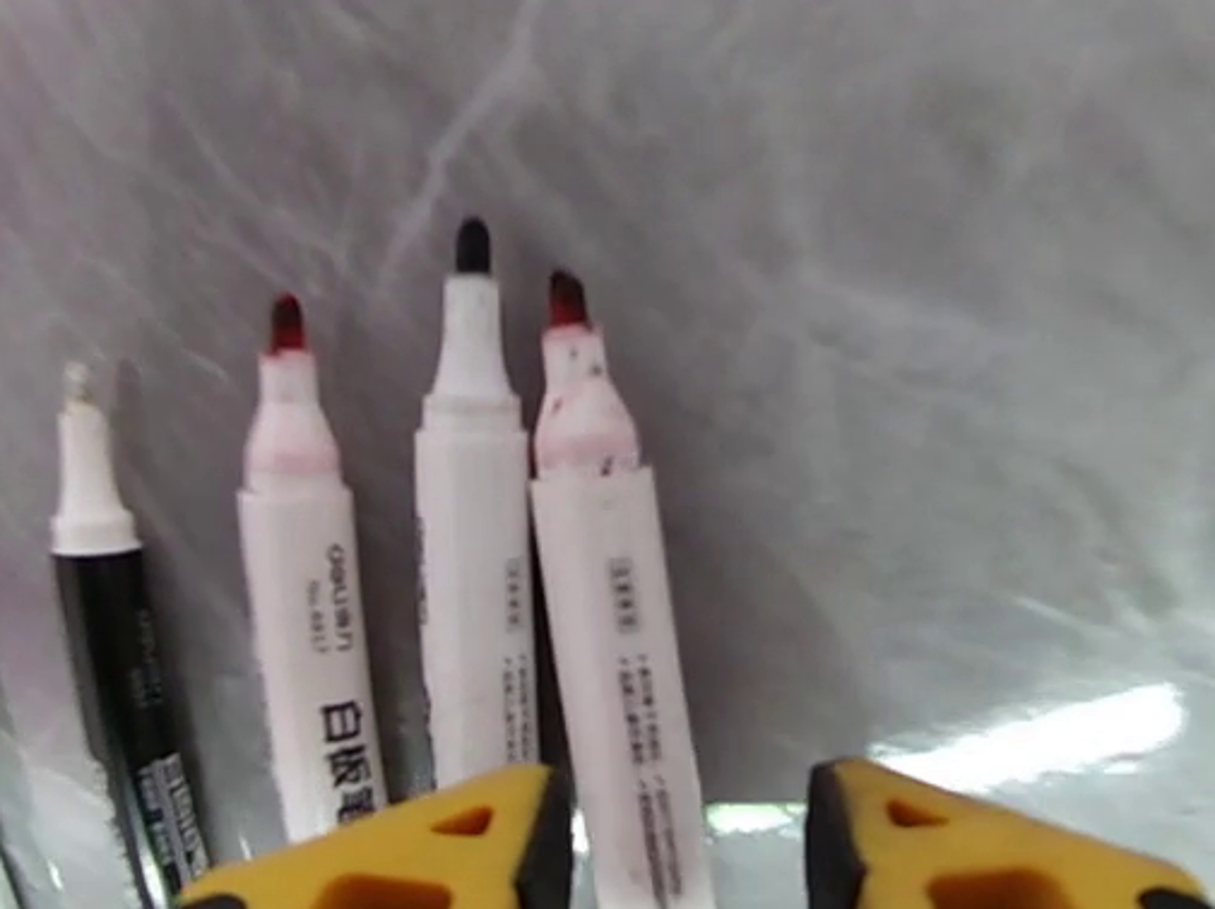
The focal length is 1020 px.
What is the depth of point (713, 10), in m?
0.136
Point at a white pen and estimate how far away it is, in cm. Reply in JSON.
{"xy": [595, 503], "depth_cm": 12.2}
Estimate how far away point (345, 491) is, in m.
0.126
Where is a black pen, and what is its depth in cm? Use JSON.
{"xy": [95, 539], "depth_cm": 12.0}
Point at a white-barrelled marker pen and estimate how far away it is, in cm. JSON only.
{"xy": [467, 448], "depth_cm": 12.3}
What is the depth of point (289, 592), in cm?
11.8
